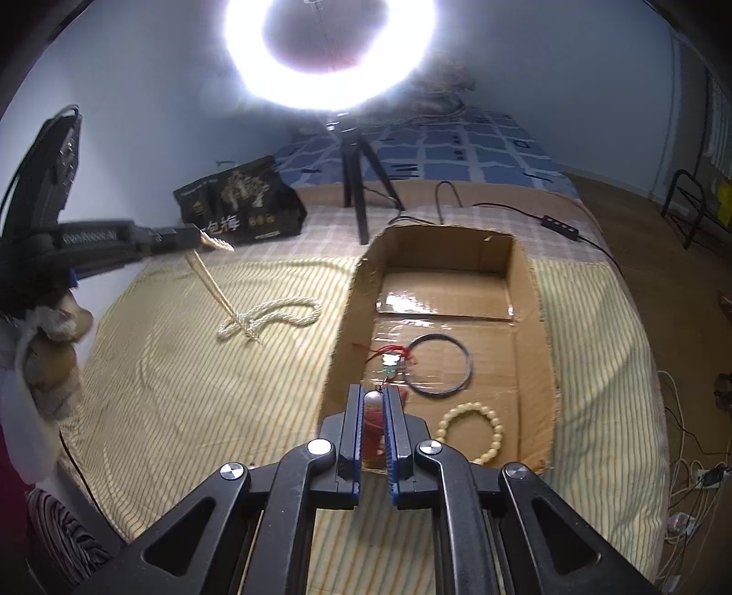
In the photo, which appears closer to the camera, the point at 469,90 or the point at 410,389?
the point at 410,389

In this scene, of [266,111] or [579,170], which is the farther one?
[579,170]

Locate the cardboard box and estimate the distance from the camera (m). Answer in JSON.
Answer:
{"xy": [533, 293], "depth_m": 0.237}

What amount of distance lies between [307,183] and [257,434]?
58.6cm

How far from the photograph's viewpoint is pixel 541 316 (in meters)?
0.217

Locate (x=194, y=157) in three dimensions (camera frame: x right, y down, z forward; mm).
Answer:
(-506, -469, 605)

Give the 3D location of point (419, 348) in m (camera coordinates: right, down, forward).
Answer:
(0.053, 0.031, 0.285)

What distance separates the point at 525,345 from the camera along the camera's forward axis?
24.3cm

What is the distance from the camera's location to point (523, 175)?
55.2 cm

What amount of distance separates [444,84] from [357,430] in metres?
1.141

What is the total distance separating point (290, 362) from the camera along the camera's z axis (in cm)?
30.2

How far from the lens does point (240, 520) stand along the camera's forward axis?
0.162ft

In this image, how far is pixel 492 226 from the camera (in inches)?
15.92

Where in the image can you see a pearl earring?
(373,397)

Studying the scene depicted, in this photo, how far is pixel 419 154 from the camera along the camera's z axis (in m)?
0.690

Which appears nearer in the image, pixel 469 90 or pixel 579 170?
pixel 469 90

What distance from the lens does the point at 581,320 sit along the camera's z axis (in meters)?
0.267

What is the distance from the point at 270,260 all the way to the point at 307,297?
125mm

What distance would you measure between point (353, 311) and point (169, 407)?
275 mm
